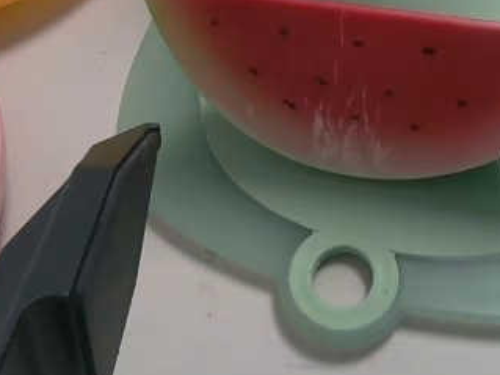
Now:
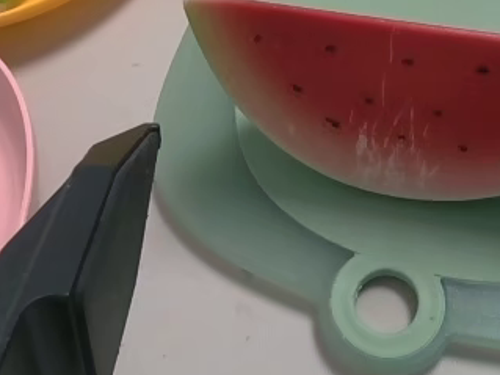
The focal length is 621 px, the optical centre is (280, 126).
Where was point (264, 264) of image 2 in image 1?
[226, 243]
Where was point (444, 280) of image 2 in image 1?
[398, 255]
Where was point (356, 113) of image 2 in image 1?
[311, 95]
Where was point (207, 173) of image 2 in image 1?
[173, 157]
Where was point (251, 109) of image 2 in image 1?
[212, 92]
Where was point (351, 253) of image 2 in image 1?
[309, 231]
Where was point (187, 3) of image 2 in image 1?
out of view
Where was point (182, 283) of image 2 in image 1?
[148, 263]
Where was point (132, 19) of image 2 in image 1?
[101, 8]
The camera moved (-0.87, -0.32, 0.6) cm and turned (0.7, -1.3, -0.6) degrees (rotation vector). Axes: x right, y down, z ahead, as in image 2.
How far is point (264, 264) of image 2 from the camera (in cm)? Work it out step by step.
Same point in image 1: (226, 243)
Lens distortion: small
Without the rotation = (226, 243) rotated by (-0.7, 1.3, 0.6) degrees = (239, 250)
Shift in x = 239 − 264 = -25 px
Pixels from centre = 239 − 280 = -41 px
Depth = (focal length × move right − pixels from centre × move ahead) / shift = (621 × (-0.87) − (-41) × 0.6) / (-25) = (-540.27 − (-24.6)) / (-25) = -515.67 / (-25) = 20.6 cm
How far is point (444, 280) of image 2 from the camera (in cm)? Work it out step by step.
Same point in image 1: (398, 255)
Lens distortion: small
Without the rotation = (398, 255) rotated by (-0.7, 1.3, 0.6) degrees = (412, 265)
Shift in x = 412 − 444 = -32 px
Pixels from centre = 412 − 280 = 132 px
Depth = (focal length × move right − pixels from centre × move ahead) / shift = (621 × (-0.87) − 132 × 0.6) / (-32) = (-540.27 − 79.2) / (-32) = -619.47 / (-32) = 19.4 cm
